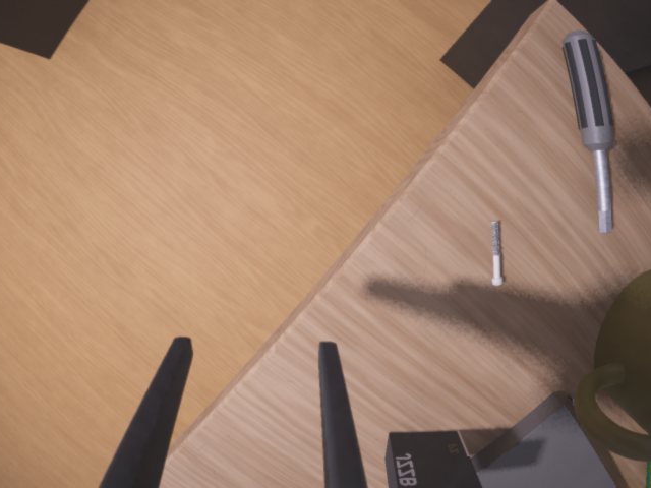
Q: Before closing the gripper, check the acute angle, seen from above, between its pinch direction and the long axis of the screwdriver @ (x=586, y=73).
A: 80 deg
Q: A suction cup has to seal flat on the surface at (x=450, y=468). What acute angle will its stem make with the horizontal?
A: 0 deg
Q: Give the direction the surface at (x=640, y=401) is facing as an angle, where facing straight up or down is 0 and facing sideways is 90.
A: 90 deg
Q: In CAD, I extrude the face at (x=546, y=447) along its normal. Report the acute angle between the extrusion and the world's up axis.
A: 0 deg
